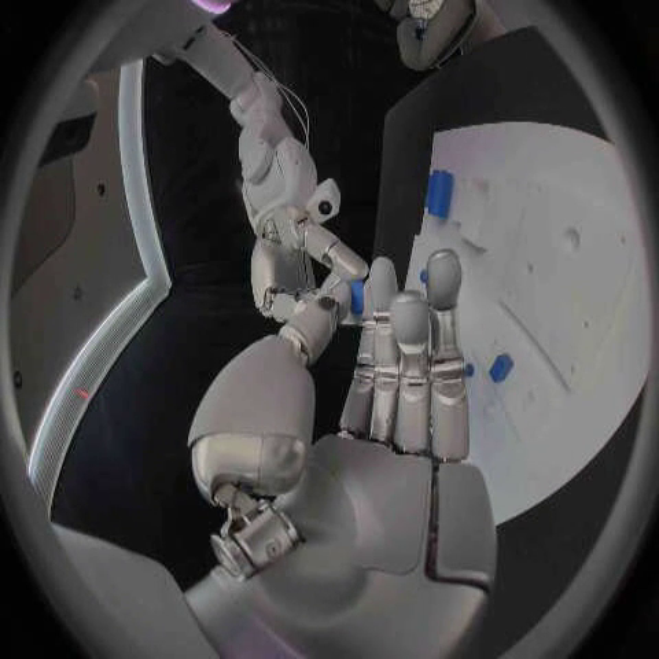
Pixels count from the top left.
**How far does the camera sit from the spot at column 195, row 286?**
The camera is 1215 mm from the spot at column 195, row 286.

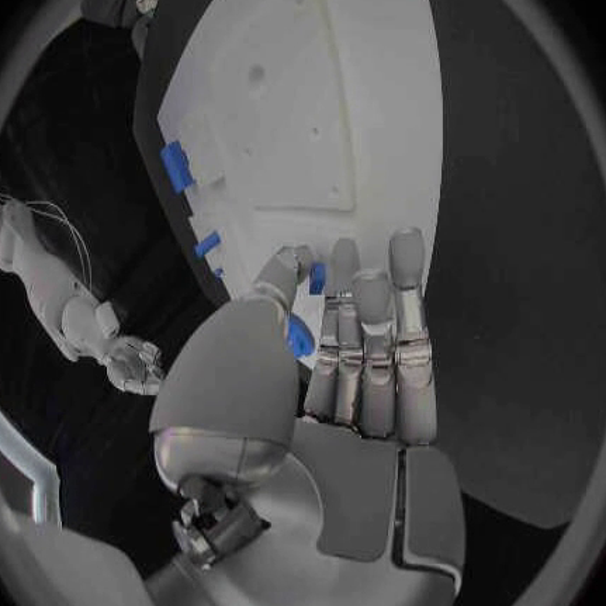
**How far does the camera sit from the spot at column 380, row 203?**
The camera is 99 mm from the spot at column 380, row 203.

